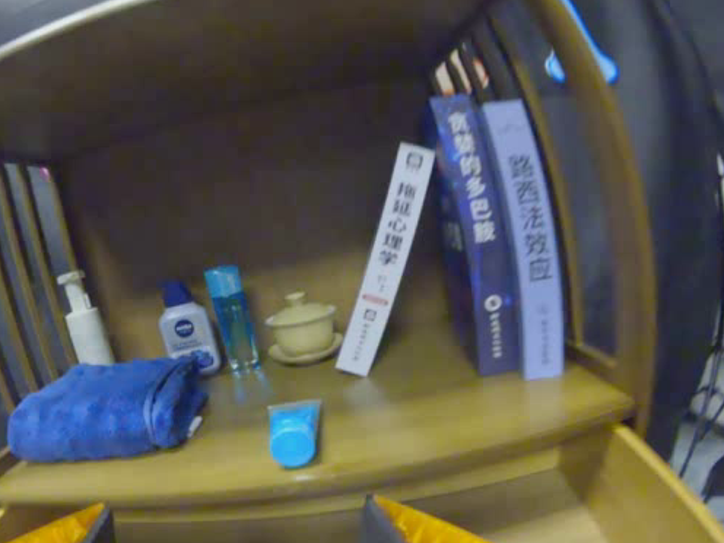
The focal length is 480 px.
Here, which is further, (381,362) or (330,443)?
(381,362)

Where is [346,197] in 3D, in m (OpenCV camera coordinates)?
(-0.017, -0.110, 0.618)

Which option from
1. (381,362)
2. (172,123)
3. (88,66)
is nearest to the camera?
(88,66)

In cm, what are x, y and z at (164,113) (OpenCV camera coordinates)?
(-22.3, -22.7, 51.3)

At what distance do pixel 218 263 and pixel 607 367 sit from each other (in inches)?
19.00

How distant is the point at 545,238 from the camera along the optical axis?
361 millimetres

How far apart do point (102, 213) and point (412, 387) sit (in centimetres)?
48.4

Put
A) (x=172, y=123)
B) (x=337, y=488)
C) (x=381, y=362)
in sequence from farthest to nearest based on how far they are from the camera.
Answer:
(x=172, y=123)
(x=381, y=362)
(x=337, y=488)

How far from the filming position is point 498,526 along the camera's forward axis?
34.8cm

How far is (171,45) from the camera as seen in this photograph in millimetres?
341

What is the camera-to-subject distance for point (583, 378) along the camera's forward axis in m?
0.357

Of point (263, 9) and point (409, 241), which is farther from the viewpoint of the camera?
point (409, 241)

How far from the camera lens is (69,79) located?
1.074 feet

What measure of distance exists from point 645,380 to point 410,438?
0.596 feet

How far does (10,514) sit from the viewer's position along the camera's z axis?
26.2cm

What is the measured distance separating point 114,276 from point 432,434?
498 mm

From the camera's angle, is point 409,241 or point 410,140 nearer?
point 409,241

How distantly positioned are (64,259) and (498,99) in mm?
569

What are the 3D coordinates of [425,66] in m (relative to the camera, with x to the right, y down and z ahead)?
(0.096, -0.297, 0.555)

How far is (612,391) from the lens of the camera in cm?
32.2

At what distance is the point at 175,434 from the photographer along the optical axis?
342mm

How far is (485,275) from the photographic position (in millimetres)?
394

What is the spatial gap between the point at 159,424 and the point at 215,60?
38.1cm
